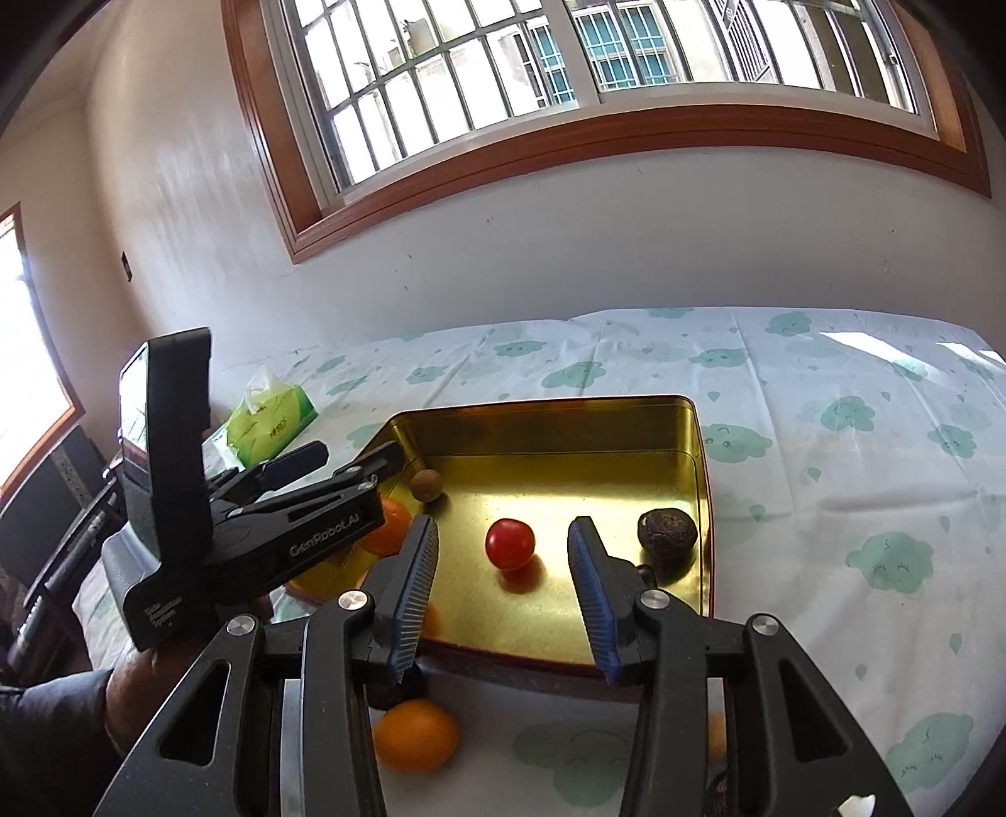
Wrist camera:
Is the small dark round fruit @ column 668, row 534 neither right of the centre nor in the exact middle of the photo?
no
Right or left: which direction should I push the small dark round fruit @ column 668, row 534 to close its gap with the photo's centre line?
left
